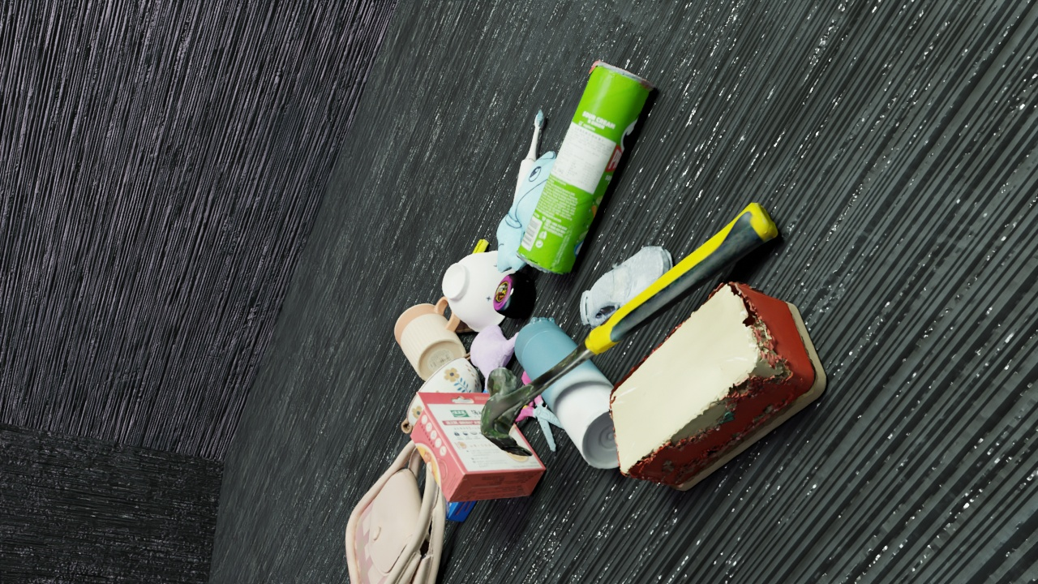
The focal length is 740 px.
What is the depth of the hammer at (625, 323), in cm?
64.8
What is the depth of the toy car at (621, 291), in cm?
73.6
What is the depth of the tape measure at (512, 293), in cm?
96.0
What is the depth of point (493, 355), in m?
0.960
